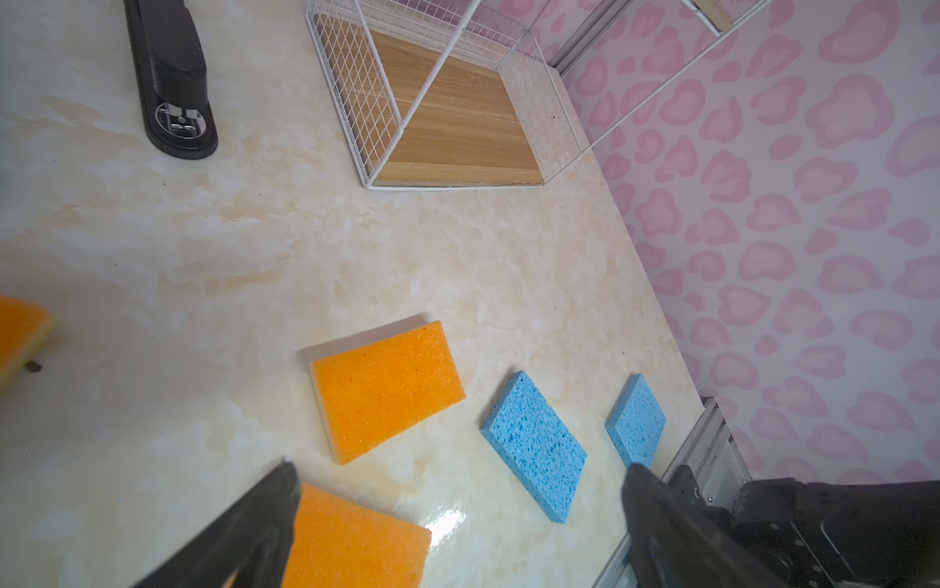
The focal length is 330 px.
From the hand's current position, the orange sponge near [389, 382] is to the left.
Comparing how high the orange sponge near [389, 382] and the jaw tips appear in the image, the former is higher.
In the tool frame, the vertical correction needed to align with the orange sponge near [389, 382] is 0.086 metres down.
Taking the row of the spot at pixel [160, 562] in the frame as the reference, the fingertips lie above it.
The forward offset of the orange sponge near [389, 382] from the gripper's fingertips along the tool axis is 0.141 metres.
